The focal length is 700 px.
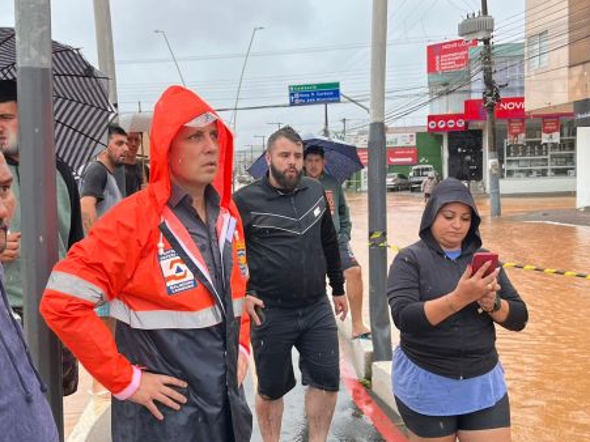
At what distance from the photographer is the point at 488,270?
283cm

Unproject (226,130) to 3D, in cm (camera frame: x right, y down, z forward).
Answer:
(-29, -38, 292)

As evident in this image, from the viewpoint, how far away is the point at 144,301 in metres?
2.43

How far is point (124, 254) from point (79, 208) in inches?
34.0

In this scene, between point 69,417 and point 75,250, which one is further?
point 69,417

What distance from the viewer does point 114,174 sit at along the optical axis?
5.09 metres

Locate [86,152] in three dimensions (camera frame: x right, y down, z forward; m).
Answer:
(-1.02, -0.34, 3.37)

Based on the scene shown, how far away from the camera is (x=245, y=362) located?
108 inches

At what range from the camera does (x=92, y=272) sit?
7.43 feet

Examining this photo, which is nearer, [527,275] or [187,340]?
[187,340]

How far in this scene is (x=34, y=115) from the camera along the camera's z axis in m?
2.17

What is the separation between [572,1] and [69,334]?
2700cm

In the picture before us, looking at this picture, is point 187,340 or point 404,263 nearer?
point 187,340

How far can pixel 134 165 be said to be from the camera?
617 centimetres

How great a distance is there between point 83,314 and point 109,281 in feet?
0.54

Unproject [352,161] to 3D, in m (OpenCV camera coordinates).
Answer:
(0.54, -0.56, 6.67)

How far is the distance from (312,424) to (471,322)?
152cm

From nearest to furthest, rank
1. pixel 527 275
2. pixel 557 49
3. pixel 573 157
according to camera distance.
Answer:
pixel 527 275
pixel 557 49
pixel 573 157

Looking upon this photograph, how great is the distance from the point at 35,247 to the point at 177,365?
64 centimetres

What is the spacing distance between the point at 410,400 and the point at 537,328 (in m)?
5.46

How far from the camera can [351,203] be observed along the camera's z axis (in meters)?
37.2

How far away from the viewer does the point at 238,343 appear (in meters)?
2.67

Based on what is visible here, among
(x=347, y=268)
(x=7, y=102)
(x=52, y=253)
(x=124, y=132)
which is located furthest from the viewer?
(x=347, y=268)
